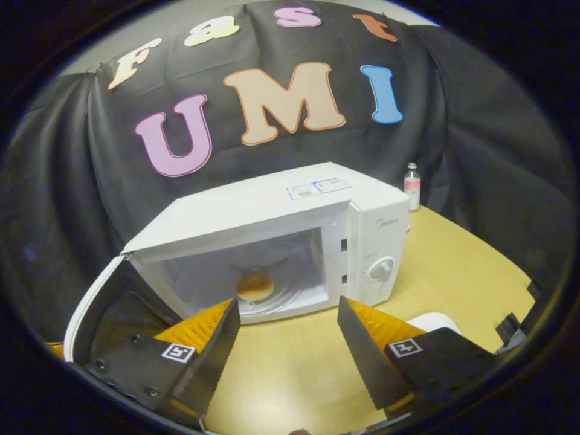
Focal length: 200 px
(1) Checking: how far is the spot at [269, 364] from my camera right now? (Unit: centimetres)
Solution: roughly 23.4 centimetres
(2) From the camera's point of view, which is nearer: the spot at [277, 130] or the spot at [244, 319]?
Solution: the spot at [244, 319]
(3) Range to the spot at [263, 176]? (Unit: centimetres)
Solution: roughly 44.0 centimetres
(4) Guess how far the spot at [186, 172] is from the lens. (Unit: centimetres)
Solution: roughly 56.8 centimetres
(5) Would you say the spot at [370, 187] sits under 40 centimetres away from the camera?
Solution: yep
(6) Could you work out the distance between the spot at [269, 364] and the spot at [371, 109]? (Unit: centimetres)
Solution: roughly 86.6 centimetres
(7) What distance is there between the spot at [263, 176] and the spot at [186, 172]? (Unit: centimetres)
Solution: roughly 32.1 centimetres
